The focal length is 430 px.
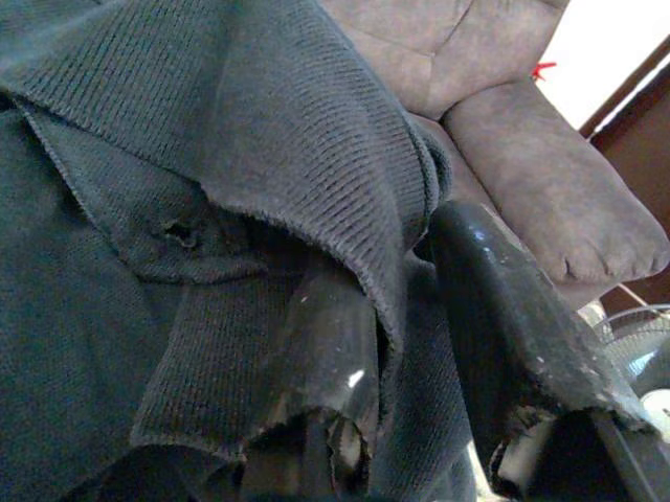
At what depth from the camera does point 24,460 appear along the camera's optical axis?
0.078 m

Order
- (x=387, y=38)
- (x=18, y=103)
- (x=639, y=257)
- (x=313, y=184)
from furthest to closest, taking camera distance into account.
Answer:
(x=387, y=38)
(x=639, y=257)
(x=18, y=103)
(x=313, y=184)

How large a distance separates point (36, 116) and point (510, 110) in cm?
102.5

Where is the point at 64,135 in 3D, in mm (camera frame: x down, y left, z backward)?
(-25, 63, -98)

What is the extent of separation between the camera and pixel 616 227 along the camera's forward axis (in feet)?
2.500

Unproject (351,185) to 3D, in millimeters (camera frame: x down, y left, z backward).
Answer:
(-10, -2, -73)

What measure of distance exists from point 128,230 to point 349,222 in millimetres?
61

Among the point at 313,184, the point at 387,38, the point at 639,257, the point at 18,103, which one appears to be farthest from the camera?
the point at 387,38

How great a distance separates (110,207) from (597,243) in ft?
2.668

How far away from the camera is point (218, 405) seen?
8.1cm

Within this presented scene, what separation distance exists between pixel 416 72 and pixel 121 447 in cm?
98.2

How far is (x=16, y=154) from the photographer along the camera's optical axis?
10.0 cm

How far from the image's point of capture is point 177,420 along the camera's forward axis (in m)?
0.078

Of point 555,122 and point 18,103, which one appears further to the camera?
point 555,122

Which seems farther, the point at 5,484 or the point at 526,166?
the point at 526,166

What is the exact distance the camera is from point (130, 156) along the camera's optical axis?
100 mm

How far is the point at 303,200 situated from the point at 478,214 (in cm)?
3.7

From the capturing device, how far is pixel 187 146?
0.331ft

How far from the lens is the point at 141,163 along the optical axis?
0.101m

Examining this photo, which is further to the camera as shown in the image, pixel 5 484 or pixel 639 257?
pixel 639 257

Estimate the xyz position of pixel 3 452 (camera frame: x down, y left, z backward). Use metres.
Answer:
(0.038, 0.061, -0.077)

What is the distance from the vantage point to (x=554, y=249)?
75.9 cm

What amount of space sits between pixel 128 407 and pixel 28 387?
0.019 meters
